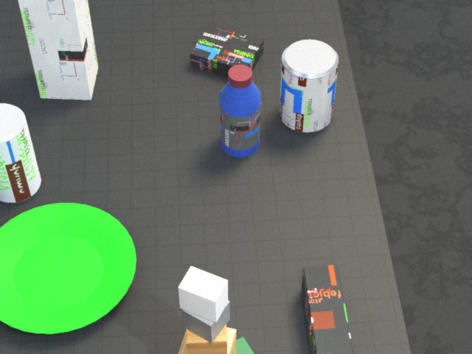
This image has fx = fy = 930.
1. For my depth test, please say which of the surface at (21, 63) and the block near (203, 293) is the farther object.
the surface at (21, 63)
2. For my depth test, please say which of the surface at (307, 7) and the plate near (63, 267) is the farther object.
the surface at (307, 7)
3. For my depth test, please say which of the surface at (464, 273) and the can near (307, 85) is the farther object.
the surface at (464, 273)
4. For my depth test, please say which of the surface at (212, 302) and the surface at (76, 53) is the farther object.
the surface at (76, 53)
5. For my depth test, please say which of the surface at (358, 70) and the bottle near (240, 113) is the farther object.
the surface at (358, 70)
